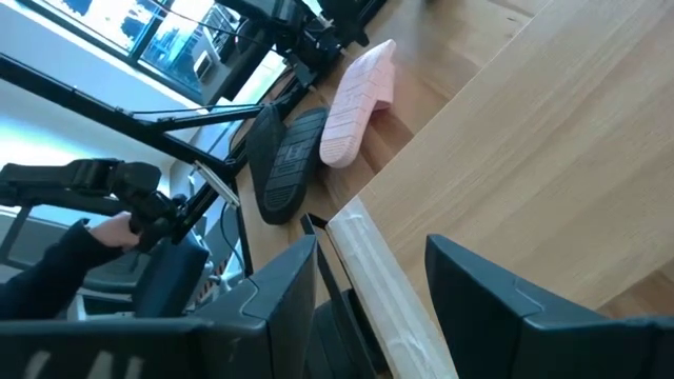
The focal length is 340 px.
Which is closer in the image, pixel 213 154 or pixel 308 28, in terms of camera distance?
pixel 308 28

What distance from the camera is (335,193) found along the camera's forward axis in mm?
594

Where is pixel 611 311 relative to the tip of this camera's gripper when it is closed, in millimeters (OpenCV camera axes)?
(138, 49, 78)

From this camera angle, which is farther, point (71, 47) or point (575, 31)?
point (71, 47)

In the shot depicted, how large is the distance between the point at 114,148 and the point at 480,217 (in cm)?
374.8

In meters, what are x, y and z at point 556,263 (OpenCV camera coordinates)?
(0.133, 0.046, 0.212)

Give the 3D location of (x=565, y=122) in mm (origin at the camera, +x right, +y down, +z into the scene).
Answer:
(156, -47, 239)

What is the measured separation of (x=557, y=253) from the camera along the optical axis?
21.3cm

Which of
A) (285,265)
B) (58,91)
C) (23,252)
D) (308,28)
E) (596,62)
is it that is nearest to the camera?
(285,265)

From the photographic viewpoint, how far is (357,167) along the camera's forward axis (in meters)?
0.58

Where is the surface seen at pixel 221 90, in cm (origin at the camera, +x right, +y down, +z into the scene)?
(-37.6, -30.8, 105.1)

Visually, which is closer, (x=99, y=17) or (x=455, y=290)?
(x=455, y=290)

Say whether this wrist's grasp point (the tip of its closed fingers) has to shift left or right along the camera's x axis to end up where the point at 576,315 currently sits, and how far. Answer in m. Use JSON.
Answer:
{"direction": "right", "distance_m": 0.030}

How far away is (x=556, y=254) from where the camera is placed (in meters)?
0.21

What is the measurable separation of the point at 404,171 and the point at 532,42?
149 millimetres

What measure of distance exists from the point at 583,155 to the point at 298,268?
0.742 feet

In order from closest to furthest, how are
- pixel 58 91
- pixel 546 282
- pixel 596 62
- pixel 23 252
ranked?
pixel 546 282, pixel 596 62, pixel 58 91, pixel 23 252

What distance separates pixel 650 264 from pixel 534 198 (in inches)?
2.78

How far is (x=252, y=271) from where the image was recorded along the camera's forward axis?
67.2 cm

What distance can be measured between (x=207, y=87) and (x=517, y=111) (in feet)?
3.47

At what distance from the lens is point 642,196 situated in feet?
0.64

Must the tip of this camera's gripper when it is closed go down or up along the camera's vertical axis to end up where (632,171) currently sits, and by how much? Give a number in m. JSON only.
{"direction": "up", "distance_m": 0.030}

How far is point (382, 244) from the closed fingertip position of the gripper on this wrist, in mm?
201

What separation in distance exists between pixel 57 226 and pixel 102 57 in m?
2.17

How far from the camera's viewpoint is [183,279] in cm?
154.6

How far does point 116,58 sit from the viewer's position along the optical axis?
10.485 feet

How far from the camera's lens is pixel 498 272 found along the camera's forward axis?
7.8 cm
